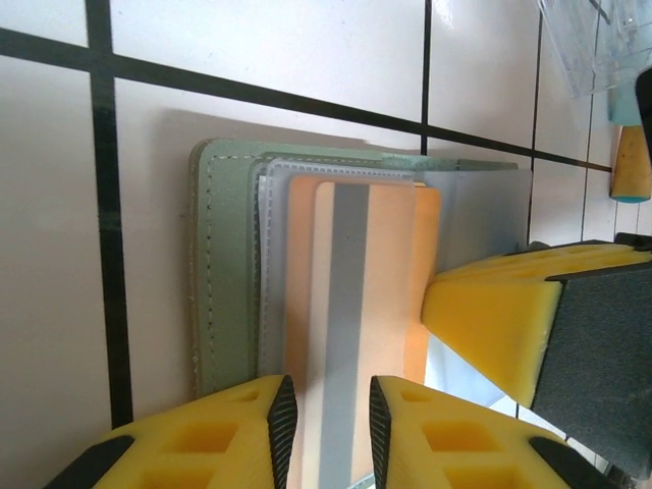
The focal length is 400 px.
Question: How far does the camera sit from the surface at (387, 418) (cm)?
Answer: Somewhere near 7.2 cm.

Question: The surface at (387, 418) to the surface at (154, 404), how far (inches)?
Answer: About 1.8 in apart.

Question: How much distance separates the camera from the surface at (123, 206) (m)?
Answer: I'd say 0.073 m.

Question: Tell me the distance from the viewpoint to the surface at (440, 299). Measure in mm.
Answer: The surface at (440, 299) sits about 125 mm away.

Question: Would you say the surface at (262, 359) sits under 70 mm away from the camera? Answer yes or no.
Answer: no

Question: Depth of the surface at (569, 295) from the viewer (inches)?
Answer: Around 4.0 in.

